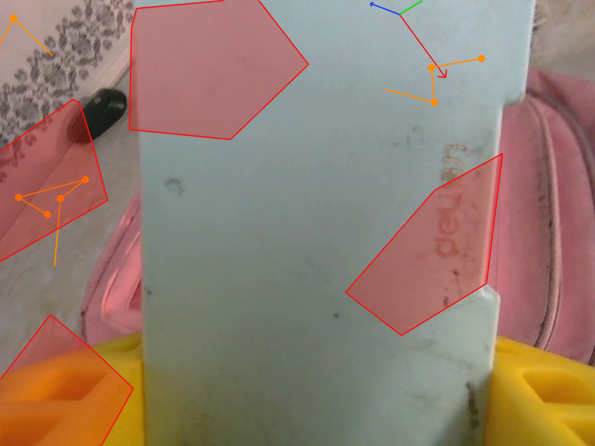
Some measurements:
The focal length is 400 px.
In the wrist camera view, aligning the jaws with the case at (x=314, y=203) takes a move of 0.00m to the right and 0.04m up.
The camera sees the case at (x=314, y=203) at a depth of 0.06m.
